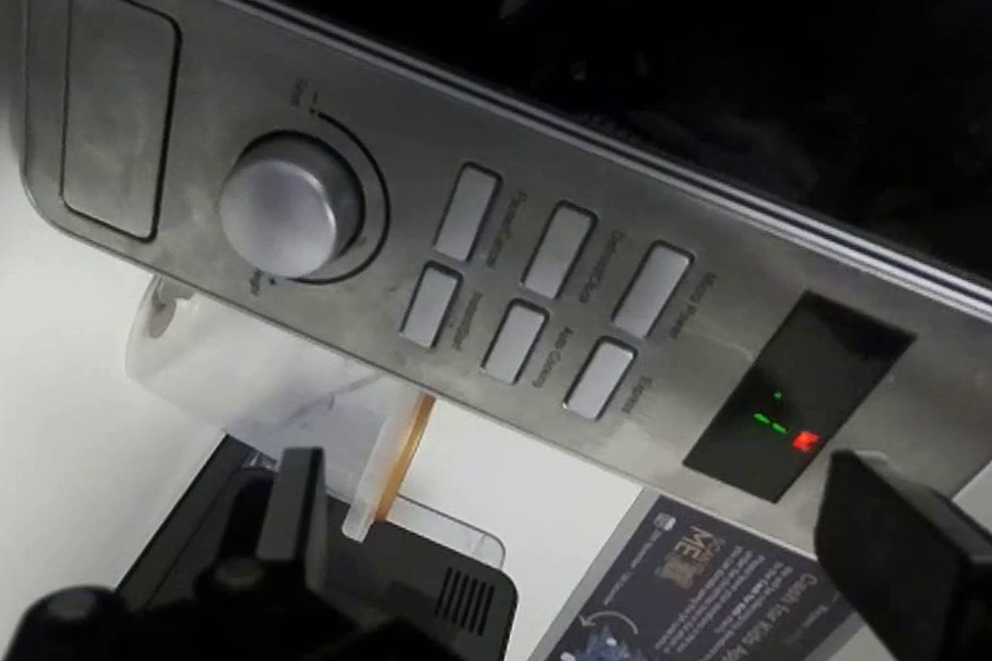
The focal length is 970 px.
Which way does the lit display travel if it's shoved inward, toward the photo's middle, left or right?
[A] left [B] right
=> A
To centre the round knob by extending the frame, which side should I extend, left or right?
[A] left [B] right
=> A
Should I advise someone starting from the round knob to search to the left in the image for the lit display?
[A] no [B] yes
=> A
After turning the picture upside down, would the lit display end up nearer the top edge than the large door button at column 120, row 113?
[A] no [B] yes
=> B
